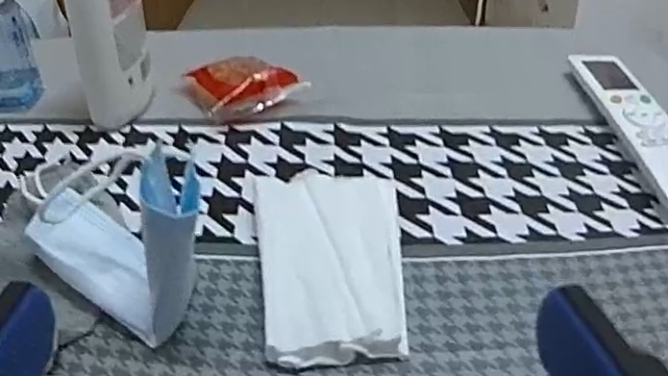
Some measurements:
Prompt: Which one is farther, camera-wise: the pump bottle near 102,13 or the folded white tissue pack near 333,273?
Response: The pump bottle

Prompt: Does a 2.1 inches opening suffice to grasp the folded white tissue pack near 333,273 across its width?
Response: No

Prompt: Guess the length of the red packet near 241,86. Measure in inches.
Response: 3.2 inches

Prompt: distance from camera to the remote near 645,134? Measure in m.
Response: 0.342 metres

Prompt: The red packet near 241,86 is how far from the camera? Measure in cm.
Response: 40.6 centimetres

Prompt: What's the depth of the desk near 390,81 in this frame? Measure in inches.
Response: 18.0 inches

